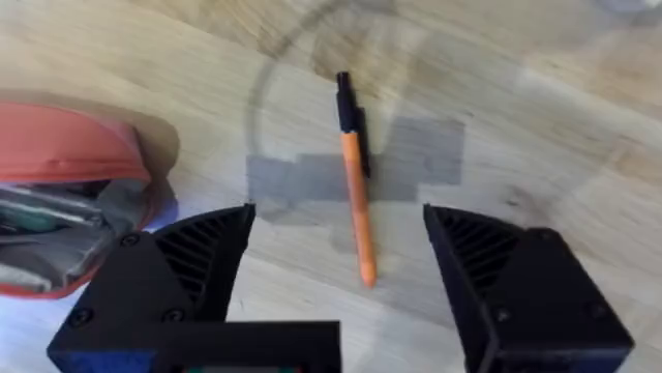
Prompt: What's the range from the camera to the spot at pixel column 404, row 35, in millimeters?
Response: Approx. 210 millimeters

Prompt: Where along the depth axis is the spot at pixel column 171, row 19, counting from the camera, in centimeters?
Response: Approx. 21.9 centimeters

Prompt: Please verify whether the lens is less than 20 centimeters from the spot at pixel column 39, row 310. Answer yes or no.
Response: No

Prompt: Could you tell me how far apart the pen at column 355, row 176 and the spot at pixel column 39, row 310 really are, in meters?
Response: Approx. 0.297 meters

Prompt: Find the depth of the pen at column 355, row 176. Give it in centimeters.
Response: Approx. 23.3 centimeters

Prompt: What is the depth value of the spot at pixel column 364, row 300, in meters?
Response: Approx. 0.279 meters

